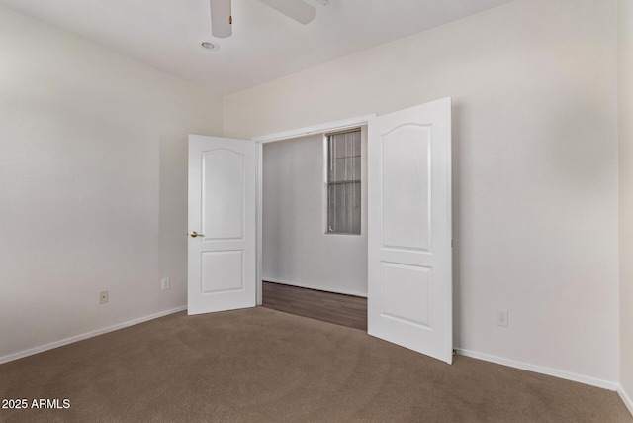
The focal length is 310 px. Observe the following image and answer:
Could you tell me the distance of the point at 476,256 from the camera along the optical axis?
8.30 ft

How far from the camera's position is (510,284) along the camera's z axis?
2.39 m

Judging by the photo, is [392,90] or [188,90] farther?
[188,90]

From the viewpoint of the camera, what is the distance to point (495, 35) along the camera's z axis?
8.10 feet

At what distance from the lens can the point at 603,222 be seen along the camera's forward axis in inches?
82.4

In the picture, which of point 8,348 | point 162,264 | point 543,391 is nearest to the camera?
point 543,391

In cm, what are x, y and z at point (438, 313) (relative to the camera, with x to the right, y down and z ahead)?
(96, 80, 247)

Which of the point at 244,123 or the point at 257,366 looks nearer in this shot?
the point at 257,366

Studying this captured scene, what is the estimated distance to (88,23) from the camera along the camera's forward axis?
2.67 metres

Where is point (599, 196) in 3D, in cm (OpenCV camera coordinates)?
(190, -10, 210)

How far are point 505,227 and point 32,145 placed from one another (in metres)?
3.89

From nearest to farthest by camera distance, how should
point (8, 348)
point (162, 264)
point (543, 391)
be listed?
point (543, 391) < point (8, 348) < point (162, 264)

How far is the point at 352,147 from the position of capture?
15.4 ft

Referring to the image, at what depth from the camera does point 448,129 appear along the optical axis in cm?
244

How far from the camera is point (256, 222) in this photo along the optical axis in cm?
400

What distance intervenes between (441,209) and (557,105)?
1.07m

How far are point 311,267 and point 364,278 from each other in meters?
0.96

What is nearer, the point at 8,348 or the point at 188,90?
the point at 8,348

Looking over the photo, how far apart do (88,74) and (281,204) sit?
312 centimetres

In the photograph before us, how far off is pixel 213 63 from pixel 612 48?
3387 mm

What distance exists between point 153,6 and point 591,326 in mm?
3929

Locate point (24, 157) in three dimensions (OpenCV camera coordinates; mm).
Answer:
(-2391, -445, 2562)

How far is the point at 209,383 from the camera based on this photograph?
2.11 m
